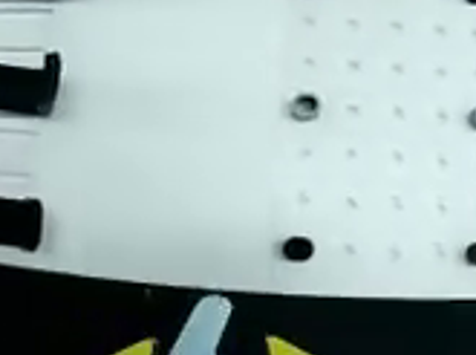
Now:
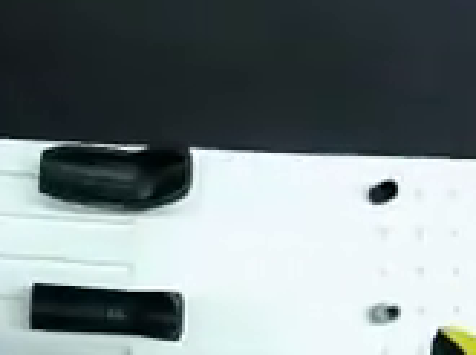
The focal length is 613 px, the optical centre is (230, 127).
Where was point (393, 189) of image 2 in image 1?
out of view
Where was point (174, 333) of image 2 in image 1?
[50, 94]
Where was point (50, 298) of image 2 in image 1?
out of view
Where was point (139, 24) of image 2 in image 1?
out of view
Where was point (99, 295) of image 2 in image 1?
out of view
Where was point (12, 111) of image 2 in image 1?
out of view
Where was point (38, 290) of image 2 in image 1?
out of view
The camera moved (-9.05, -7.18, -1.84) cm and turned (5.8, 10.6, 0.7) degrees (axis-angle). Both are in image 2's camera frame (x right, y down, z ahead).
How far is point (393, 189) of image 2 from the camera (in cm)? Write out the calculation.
Match in image 1: out of view, so can't triangulate
Depth ≈ 29.1 cm
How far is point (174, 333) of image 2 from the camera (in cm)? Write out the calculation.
Match in image 1: (50, 94)
Lens distortion: too large to triangulate
Depth ≈ 23.6 cm
